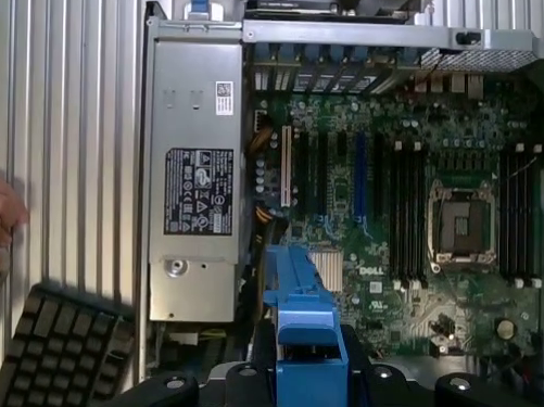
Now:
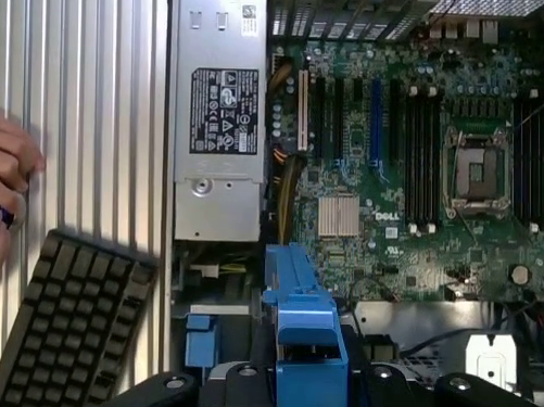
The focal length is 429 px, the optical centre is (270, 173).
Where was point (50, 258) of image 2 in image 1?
[33, 315]
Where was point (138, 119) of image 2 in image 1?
[122, 173]
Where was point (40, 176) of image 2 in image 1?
[24, 228]
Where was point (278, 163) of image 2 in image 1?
[260, 222]
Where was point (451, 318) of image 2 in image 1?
[436, 372]
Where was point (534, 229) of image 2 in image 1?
[520, 284]
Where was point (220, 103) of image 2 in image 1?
[195, 184]
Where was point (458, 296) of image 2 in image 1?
[443, 352]
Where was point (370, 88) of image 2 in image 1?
[355, 141]
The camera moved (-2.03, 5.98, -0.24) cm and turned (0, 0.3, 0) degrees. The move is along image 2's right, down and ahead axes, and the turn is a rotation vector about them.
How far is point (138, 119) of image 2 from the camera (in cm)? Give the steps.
Match in image 1: (122, 173)
Lens distortion: small
Corrected for the turn = (122, 173) rotated by (0, -0.3, 0) degrees = (119, 173)
Parallax in y = 173 − 119 = 54 px
Pixels from centre = 173 − 173 = 0 px
Depth = (focal length × move down − pixels from centre × move ahead) / parallax = (429 × 5.98 − 0 × (-0.24)) / 54 = (2565.42 − 0) / 54 = 2565.42 / 54 = 47.5 cm
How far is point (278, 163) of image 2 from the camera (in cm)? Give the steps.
Match in image 1: (260, 222)
Lens distortion: small
Corrected for the turn = (260, 222) rotated by (0, -0.3, 0) degrees = (258, 222)
Parallax in y = 222 − 163 = 59 px
Pixels from centre = 222 − 173 = 49 px
Depth = (focal length × move down − pixels from centre × move ahead) / parallax = (429 × 5.98 − 49 × (-0.24)) / 59 = (2565.42 − (-11.76)) / 59 = 2577.18 / 59 = 43.7 cm
